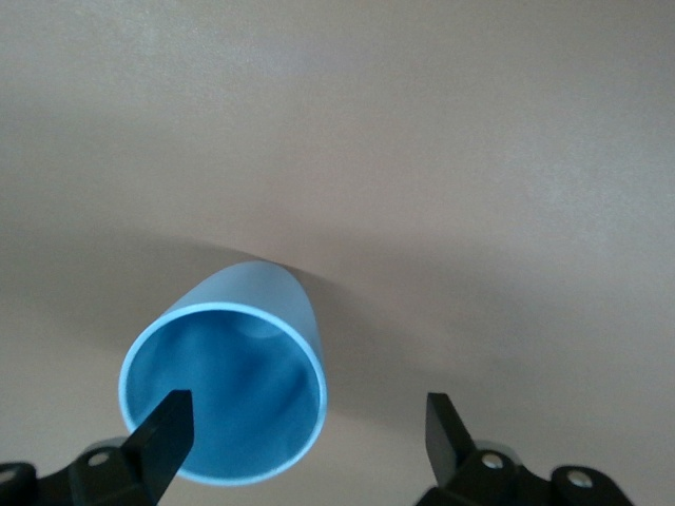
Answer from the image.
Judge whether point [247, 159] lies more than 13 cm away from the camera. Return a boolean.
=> true
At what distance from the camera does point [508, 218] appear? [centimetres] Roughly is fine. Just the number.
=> 24
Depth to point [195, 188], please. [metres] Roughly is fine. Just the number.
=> 0.24
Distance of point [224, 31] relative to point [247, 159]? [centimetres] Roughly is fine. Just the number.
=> 7
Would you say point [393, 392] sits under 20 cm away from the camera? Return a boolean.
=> false
